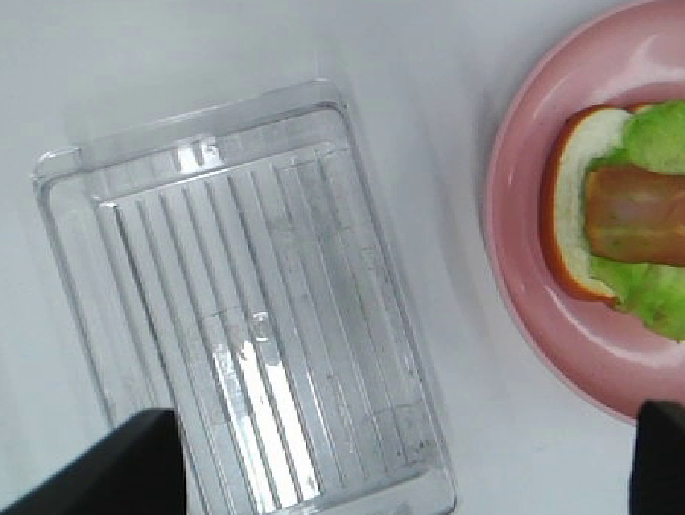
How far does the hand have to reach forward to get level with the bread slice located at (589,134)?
Around 0.253 metres.

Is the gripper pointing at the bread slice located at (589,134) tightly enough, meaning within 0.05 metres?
No.

